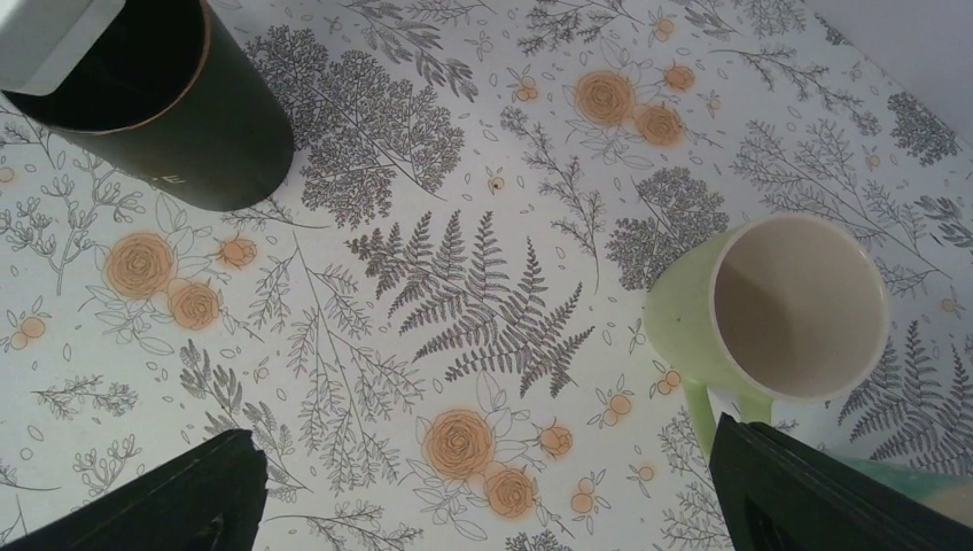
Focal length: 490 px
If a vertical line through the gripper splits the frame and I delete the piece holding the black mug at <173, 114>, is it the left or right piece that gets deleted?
Left
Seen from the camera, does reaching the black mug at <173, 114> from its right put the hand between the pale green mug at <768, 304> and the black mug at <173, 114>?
Yes
